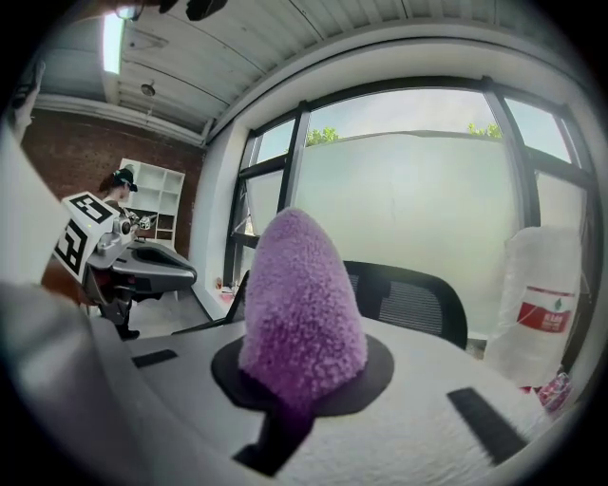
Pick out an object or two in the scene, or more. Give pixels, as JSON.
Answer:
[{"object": "purple cloth", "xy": [302, 299]}]

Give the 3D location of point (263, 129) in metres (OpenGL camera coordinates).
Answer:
(-0.592, 1.507, -1.661)

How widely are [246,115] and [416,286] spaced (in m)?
2.28

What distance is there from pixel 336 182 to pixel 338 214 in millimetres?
252

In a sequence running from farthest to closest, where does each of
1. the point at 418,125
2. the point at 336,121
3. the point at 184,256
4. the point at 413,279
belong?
the point at 184,256
the point at 336,121
the point at 418,125
the point at 413,279

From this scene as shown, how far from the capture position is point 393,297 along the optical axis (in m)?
0.25

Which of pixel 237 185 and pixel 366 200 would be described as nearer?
pixel 366 200

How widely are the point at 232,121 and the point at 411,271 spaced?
2624 millimetres

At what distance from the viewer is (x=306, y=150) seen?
49.00 inches

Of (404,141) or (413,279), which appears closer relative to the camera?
(413,279)

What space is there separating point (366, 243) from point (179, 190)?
2728 millimetres

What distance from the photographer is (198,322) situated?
138.7cm

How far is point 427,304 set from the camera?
20.8 cm

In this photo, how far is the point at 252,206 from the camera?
177.5 centimetres

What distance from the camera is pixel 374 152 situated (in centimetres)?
89.0

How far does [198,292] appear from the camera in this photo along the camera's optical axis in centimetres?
173.4

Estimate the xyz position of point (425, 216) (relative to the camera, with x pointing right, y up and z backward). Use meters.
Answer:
(0.706, 0.127, -0.704)

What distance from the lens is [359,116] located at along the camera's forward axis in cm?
96.1
